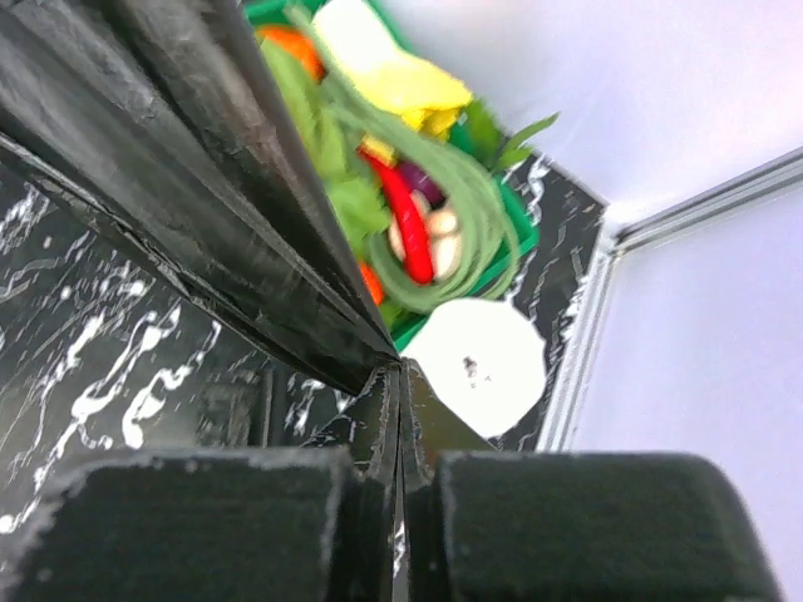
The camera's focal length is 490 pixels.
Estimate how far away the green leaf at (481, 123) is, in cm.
52.3
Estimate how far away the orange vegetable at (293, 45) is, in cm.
49.0
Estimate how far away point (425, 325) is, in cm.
46.5
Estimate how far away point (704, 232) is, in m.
0.618
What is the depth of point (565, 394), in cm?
61.6
